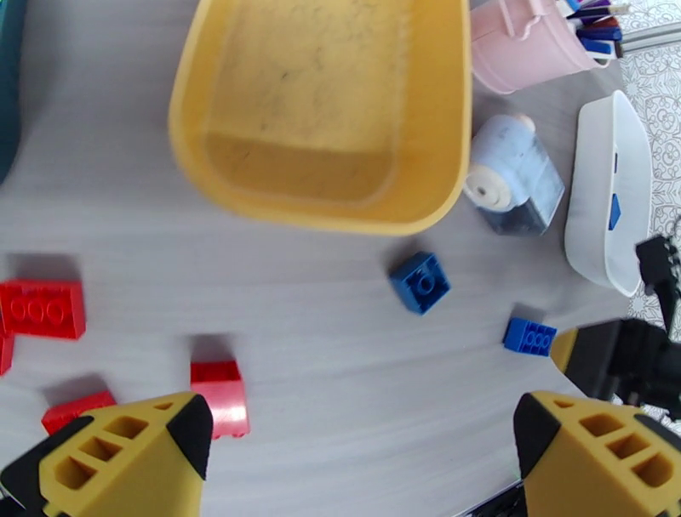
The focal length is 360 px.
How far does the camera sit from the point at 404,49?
9.57 inches

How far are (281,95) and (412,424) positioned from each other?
0.909 ft

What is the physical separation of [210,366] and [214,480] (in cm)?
10.0

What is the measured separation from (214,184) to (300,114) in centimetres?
9.8

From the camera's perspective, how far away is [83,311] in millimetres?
167

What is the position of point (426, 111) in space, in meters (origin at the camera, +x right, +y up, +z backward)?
(0.051, 0.095, -0.225)

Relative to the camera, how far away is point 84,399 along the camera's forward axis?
162mm

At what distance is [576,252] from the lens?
0.333m

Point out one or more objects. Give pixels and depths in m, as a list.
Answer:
- small blue brick (420, 283): 0.245 m

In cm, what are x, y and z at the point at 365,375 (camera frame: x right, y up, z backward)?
(1.0, -9.2, -25.6)

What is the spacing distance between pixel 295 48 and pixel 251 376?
0.727 feet

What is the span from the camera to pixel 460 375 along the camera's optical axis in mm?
299

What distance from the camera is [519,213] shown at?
0.246m

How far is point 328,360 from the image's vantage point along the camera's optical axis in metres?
0.242

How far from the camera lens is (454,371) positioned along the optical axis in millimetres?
295

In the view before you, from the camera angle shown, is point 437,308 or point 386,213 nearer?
point 386,213

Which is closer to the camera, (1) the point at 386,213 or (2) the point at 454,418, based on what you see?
(1) the point at 386,213

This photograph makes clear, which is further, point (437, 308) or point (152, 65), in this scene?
point (437, 308)
